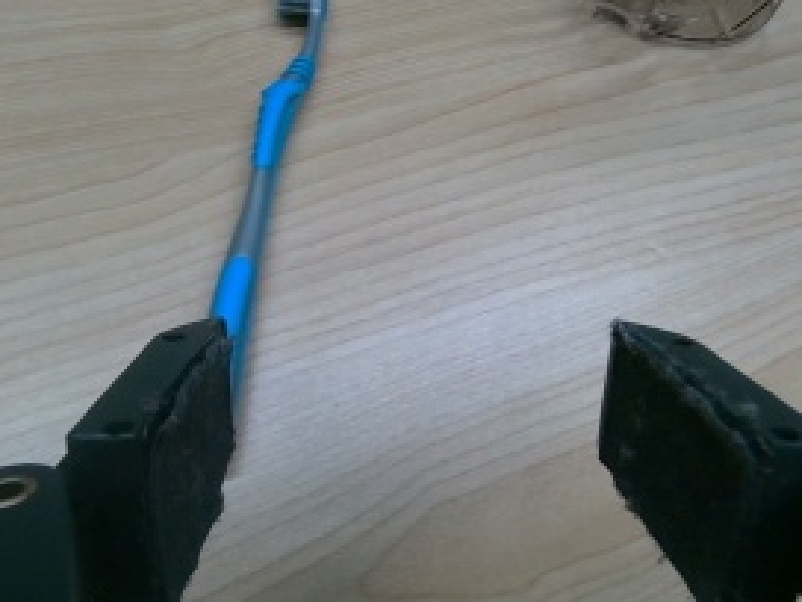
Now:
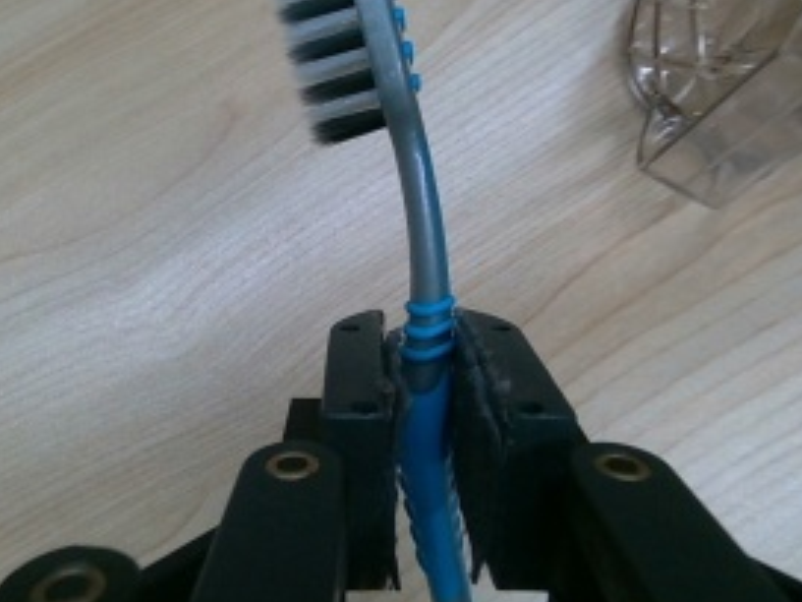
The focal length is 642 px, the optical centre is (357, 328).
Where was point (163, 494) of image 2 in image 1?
[142, 147]
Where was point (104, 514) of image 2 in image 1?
[86, 151]
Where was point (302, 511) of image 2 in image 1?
on the gripper
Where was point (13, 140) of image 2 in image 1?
out of view
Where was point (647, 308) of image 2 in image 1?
[583, 112]
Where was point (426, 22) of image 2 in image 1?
out of view
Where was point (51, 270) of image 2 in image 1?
[109, 10]
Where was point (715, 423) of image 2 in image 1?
[634, 191]
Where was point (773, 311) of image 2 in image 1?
[692, 133]
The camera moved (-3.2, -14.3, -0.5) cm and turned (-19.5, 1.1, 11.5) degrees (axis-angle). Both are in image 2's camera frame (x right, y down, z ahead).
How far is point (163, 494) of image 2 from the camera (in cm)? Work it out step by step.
Match in image 1: (142, 147)
Lens distortion: small
With the camera's turn undone = (142, 147) rotated by (19.5, -1.1, -11.5) degrees = (30, -66)
Parallax in y = -66 - 494 = -560 px
Pixels from centre = -66 - 328 = -394 px
Depth = (focal length * move down - pixels from centre * move ahead) / parallax = (642 * (-14.3) - (-394) * (-0.5)) / (-560) = (-9180.6 - 197) / (-560) = -9377.6 / (-560) = 16.7 cm
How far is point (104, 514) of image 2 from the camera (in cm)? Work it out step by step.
Match in image 1: (86, 151)
Lens distortion: small
With the camera's turn undone = (86, 151) rotated by (19.5, -1.1, -11.5) degrees = (-32, -47)
Parallax in y = -47 - 514 = -561 px
Pixels from centre = -47 - 328 = -375 px
Depth = (focal length * move down - pixels from centre * move ahead) / parallax = (642 * (-14.3) - (-375) * (-0.5)) / (-561) = (-9180.6 - 187.5) / (-561) = -9368.1 / (-561) = 16.7 cm
